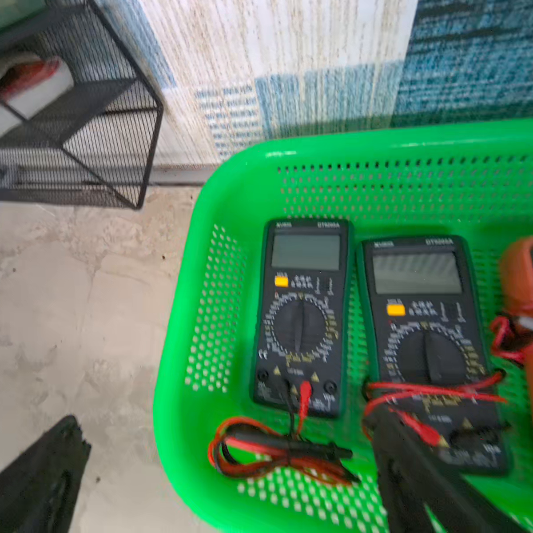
Input: To get to the multimeter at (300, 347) in this view, which way must the basket at (490, 182) slide, left or right?
Output: left
Input: To head to the basket at (490, 182), should the multimeter move down or up in the image?
Output: up
Input: I need to know whether the multimeter is too wide for fingers that open to 5 cm. Is it? True or false?
Output: True
